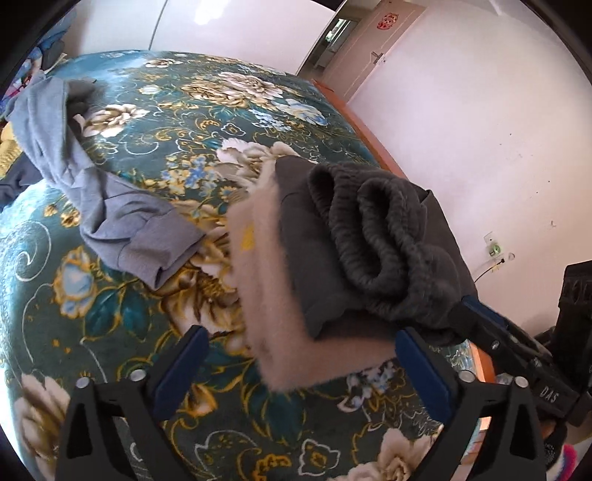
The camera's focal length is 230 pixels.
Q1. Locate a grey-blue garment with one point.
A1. [122, 222]

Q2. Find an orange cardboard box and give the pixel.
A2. This image doesn't seem to have an orange cardboard box in it.

